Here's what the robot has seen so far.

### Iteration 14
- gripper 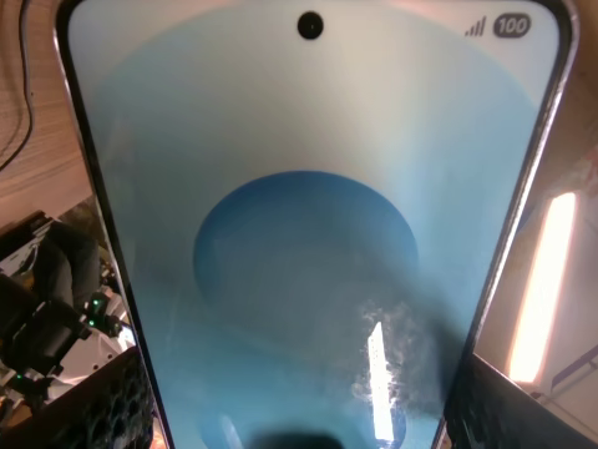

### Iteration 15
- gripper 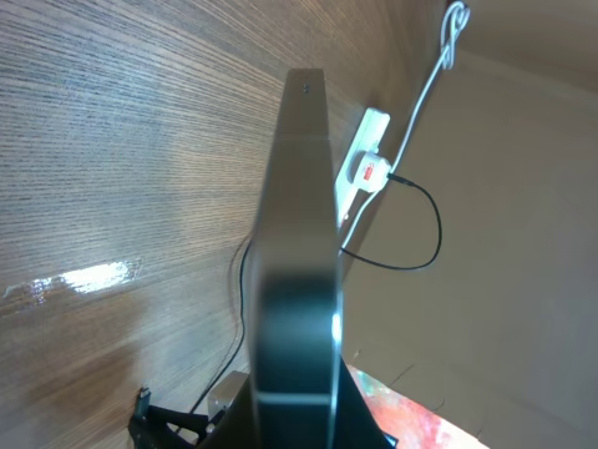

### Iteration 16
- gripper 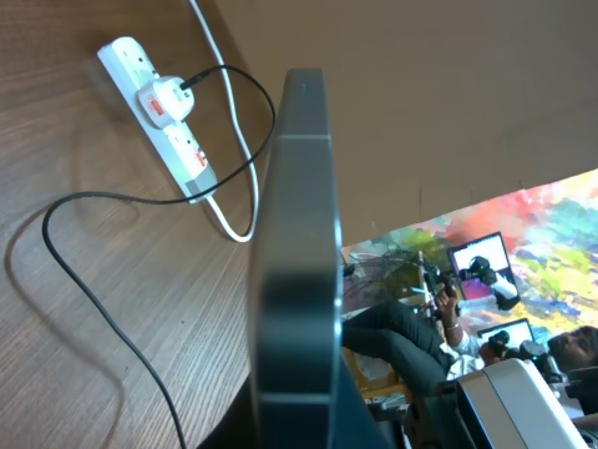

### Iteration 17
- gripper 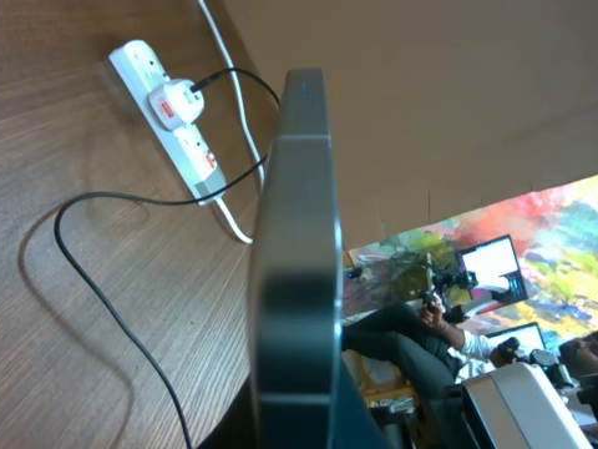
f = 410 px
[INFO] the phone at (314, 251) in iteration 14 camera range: 7.6 cm.
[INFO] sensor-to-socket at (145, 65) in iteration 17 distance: 46.7 cm.
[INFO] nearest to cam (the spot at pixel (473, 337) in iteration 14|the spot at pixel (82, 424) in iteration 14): The spot at pixel (82, 424) in iteration 14.
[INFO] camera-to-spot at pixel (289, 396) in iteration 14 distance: 9.4 cm.
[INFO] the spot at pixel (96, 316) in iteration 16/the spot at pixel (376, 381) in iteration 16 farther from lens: The spot at pixel (376, 381) in iteration 16.
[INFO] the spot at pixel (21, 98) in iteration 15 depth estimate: 16.0 cm.
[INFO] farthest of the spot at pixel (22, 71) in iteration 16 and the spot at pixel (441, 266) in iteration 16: The spot at pixel (441, 266) in iteration 16.
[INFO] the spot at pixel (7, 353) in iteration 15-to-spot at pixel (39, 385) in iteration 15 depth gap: 3.2 cm.
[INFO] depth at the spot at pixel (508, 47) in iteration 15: 76.8 cm.
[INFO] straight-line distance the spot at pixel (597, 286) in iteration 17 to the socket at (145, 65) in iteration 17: 298.7 cm.
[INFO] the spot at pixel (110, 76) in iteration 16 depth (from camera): 45.3 cm.
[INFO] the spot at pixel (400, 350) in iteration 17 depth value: 166.1 cm.
